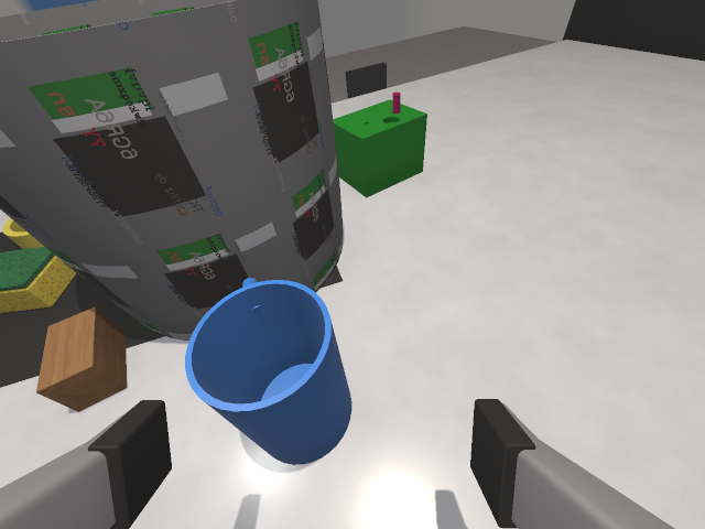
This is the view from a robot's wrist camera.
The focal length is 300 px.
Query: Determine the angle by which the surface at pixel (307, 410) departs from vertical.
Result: 0 degrees
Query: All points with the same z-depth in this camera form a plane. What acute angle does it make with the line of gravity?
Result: 46 degrees
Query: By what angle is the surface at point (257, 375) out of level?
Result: 90 degrees
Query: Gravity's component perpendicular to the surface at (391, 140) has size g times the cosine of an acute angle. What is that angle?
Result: 90 degrees
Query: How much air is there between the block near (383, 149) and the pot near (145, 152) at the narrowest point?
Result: 4 cm
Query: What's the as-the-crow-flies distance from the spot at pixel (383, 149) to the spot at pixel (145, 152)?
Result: 28 cm
